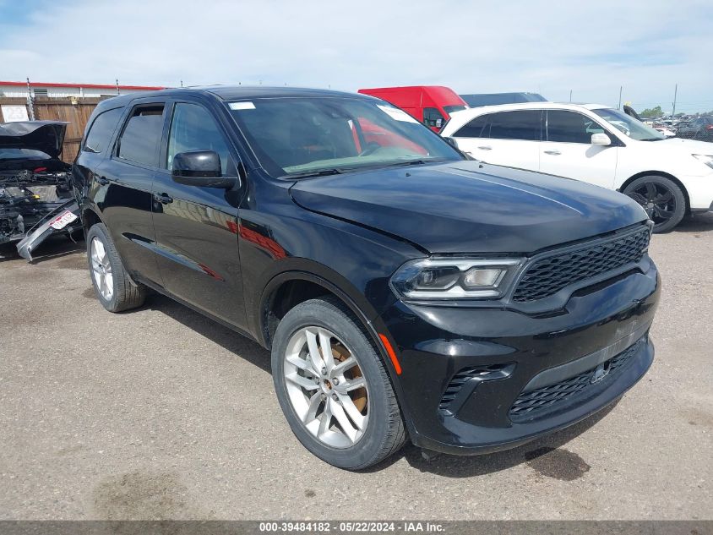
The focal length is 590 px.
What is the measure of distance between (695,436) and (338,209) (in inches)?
86.0

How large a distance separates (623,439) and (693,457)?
317 mm

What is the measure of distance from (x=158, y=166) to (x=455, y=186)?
2118mm

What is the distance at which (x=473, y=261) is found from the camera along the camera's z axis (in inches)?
91.7

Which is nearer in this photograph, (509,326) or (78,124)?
(509,326)

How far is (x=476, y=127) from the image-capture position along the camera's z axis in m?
9.45

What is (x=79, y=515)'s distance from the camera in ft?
8.46

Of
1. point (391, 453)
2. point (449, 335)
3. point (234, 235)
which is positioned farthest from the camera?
point (234, 235)

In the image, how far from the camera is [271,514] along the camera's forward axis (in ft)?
8.39

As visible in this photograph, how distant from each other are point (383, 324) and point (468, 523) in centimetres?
92

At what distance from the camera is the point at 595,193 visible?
3056mm

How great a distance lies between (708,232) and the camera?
7992 mm

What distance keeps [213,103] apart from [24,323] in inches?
114

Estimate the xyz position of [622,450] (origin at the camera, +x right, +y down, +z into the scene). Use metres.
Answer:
(1.33, 0.91, 2.95)

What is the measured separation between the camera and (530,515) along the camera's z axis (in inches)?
98.5

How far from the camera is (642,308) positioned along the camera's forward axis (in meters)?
2.74

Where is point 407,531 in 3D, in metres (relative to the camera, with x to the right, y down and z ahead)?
(0.21, 1.09, 2.44)

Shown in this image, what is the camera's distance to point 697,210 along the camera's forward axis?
7882 mm

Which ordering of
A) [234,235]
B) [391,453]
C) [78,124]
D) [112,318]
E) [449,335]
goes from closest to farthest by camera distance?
1. [449,335]
2. [391,453]
3. [234,235]
4. [112,318]
5. [78,124]

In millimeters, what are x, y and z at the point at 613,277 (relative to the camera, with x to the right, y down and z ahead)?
(1175, 46, 2698)

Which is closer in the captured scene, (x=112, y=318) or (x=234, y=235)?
(x=234, y=235)

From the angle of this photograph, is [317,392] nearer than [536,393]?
No

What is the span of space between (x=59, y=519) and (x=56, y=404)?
120cm
